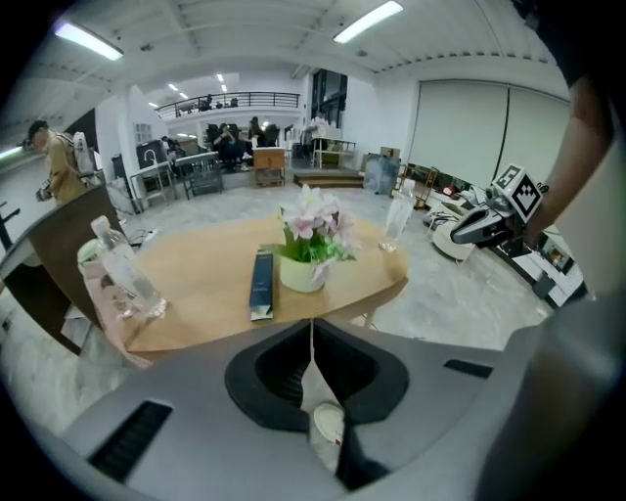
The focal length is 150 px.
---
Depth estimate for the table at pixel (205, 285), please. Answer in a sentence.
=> Measured from the camera, the table at pixel (205, 285) is 0.31 m away.
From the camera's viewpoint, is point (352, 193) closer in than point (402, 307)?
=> No.
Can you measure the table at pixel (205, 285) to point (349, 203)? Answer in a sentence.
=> The table at pixel (205, 285) and point (349, 203) are 2.24 m apart.
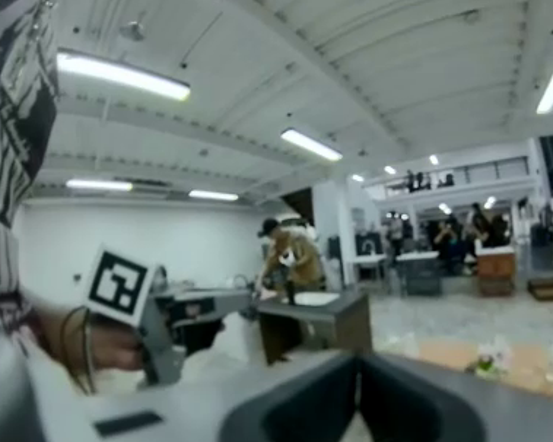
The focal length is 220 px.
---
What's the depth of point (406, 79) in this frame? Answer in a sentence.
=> The camera is separated from point (406, 79) by 1.93 m.
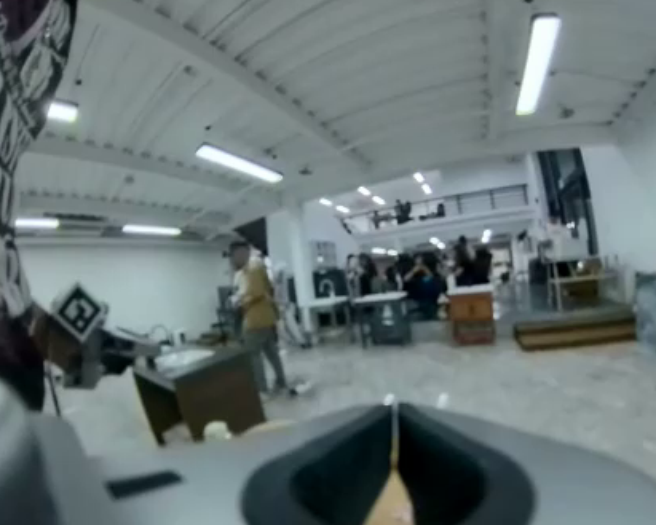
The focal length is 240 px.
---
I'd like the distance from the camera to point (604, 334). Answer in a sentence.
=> In camera coordinates, point (604, 334) has a depth of 1.46 m.
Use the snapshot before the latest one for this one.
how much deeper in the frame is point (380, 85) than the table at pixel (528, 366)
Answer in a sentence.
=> Relative to the camera, point (380, 85) is deeper than the table at pixel (528, 366) by 1.69 m.
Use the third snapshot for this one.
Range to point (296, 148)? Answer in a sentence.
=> The camera's distance to point (296, 148) comes out to 3.18 m.
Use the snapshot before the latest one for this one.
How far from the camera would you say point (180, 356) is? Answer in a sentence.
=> In camera coordinates, point (180, 356) has a depth of 0.23 m.
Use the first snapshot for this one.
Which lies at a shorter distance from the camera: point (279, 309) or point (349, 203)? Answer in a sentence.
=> Looking at point (279, 309) and point (349, 203), what sits nearer the lens is point (279, 309).
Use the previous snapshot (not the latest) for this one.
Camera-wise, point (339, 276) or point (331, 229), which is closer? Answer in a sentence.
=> Of point (339, 276) and point (331, 229), the one in front from the camera's view is point (339, 276).
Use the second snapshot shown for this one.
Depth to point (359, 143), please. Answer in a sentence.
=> The depth of point (359, 143) is 3.62 m.
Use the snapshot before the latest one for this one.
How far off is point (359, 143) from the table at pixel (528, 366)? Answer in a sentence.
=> From the table at pixel (528, 366) to point (359, 143) it is 3.84 m.
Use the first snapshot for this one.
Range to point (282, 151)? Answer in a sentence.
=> The distance between the lens and point (282, 151) is 2.43 m.
